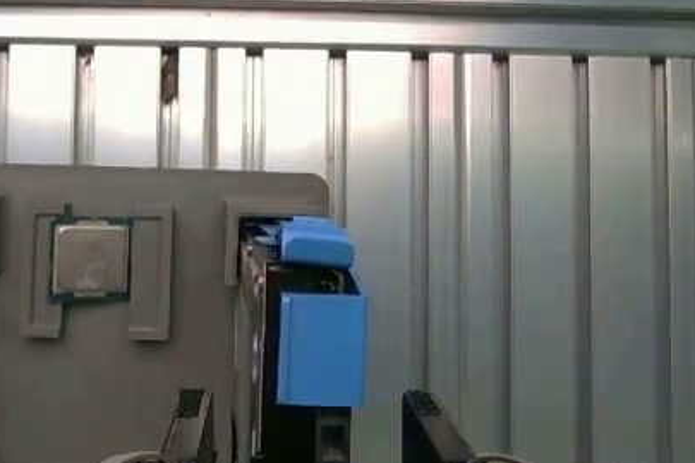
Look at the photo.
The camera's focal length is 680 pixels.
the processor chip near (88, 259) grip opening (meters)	0.033
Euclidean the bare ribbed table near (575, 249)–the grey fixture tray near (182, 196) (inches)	7.5
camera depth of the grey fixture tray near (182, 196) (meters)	0.310
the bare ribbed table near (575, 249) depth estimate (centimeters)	32.6
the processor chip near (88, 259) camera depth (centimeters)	29.8
